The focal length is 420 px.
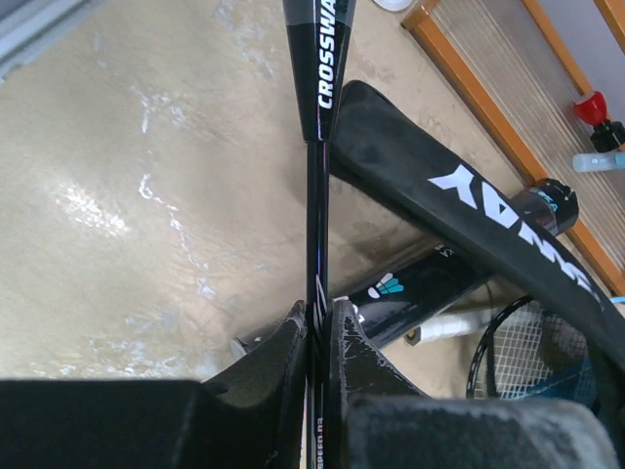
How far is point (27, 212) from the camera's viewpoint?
11.70 inches

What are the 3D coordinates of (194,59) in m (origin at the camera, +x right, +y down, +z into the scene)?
(-0.094, -0.142, 0.349)

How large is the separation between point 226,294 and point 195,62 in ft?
0.622

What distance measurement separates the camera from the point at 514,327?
442 mm

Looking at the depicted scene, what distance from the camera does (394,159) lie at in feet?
0.860

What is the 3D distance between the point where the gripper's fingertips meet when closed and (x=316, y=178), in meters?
0.051

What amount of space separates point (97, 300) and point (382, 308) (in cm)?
20.9

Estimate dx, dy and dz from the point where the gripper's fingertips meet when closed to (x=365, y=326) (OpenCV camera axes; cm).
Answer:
(3.6, 4.5, 17.4)

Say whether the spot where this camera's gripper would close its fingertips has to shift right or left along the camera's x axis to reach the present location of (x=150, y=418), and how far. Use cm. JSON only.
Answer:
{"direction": "left", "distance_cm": 1.8}

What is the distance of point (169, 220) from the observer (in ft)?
1.092

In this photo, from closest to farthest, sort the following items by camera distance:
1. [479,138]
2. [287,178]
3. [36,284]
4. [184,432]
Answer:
1. [184,432]
2. [36,284]
3. [287,178]
4. [479,138]

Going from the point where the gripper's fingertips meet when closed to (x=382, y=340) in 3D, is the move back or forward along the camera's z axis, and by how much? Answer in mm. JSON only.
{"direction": "forward", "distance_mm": 186}

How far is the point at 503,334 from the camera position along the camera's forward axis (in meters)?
0.439

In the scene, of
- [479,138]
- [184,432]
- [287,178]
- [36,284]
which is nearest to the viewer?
[184,432]

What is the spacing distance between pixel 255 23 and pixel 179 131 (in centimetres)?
12.1

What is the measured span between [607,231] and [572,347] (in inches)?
7.63

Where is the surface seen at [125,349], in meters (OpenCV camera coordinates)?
(-0.134, 0.083, 0.315)

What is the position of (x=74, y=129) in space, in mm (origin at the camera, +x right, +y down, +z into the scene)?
(-167, -74, 312)

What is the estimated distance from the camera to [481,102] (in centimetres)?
44.8

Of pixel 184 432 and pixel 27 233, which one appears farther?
pixel 27 233

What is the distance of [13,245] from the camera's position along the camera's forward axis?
0.293 meters

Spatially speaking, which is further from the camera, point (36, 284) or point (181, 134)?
point (181, 134)

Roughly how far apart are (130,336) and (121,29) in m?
0.229

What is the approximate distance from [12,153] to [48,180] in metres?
0.026

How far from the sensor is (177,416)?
3.3 cm

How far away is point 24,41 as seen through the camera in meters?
0.312
